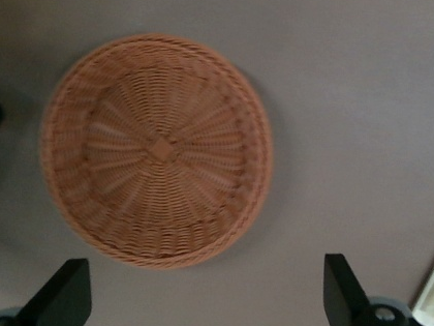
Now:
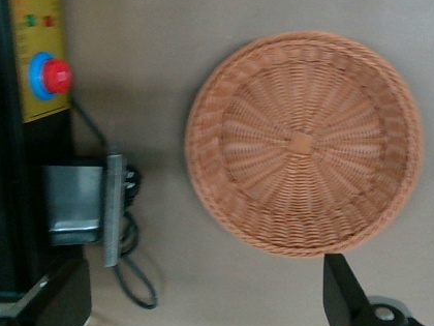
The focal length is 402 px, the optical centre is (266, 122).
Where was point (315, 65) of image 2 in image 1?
[202, 82]
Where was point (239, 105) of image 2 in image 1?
[119, 88]
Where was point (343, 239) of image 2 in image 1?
[159, 257]
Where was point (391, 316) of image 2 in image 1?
on the gripper
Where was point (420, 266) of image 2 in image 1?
[231, 318]
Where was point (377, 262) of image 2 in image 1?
[192, 297]
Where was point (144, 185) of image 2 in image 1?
[2, 128]
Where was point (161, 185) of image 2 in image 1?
[18, 135]
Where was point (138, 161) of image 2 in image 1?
[8, 104]
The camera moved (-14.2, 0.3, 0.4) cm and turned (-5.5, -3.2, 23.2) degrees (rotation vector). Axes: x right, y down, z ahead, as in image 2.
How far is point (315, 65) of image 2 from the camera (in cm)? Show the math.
Match in image 1: (202, 82)
Lens distortion: small
Without the rotation = (202, 82) rotated by (5.5, 3.2, -23.2) degrees = (205, 68)
Disparity in x = 205 - 315 = -110 px
Pixels from centre = 205 - 266 = -61 px
Depth = (focal length * move right - pixels from centre * move ahead) / disparity = (402 * (-14.2) - (-61) * 0.4) / (-110) = (-5708.4 - (-24.4)) / (-110) = -5684 / (-110) = 51.7 cm
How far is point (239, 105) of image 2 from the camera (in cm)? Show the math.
Match in image 1: (119, 88)
Lens distortion: small
Without the rotation = (119, 88) rotated by (5.5, 3.2, -23.2) degrees = (134, 107)
Disparity in x = 134 - 239 = -105 px
Pixels from centre = 134 - 266 = -132 px
Depth = (focal length * move right - pixels from centre * move ahead) / disparity = (402 * (-14.2) - (-132) * 0.4) / (-105) = (-5708.4 - (-52.8)) / (-105) = -5655.6 / (-105) = 53.9 cm
